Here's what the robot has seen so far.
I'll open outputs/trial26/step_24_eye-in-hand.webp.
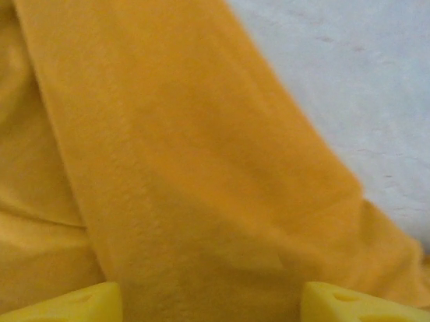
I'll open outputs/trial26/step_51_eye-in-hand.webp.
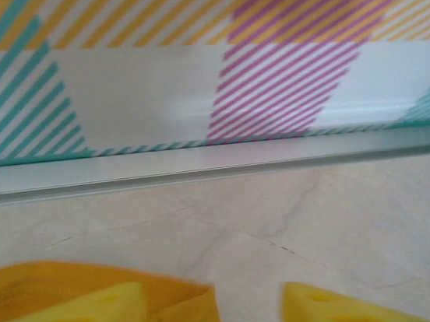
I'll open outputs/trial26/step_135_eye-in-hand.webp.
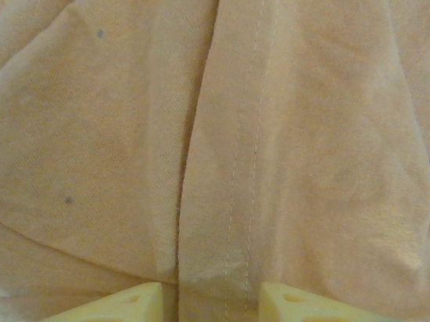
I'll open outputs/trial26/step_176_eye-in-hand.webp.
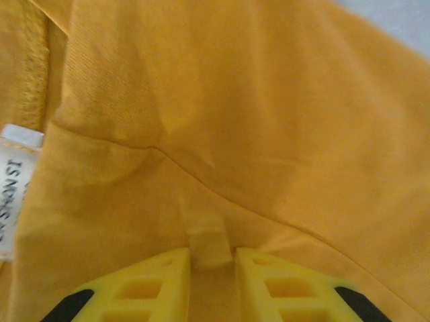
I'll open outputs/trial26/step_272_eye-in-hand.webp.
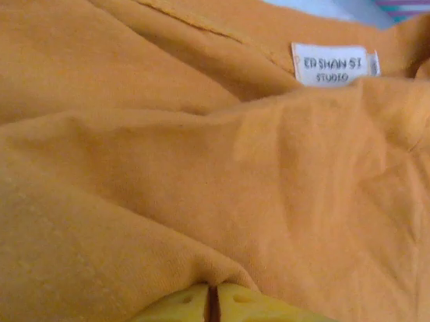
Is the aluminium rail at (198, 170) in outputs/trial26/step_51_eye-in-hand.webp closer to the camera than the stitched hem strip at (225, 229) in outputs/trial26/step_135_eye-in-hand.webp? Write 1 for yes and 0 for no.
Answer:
0
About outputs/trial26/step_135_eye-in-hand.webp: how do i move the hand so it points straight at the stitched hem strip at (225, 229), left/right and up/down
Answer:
0.5 cm to the right, then 1.5 cm up
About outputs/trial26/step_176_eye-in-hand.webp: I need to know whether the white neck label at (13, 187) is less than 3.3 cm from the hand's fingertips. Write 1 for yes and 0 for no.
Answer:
0
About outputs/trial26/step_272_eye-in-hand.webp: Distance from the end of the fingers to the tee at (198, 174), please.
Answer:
3.9 cm
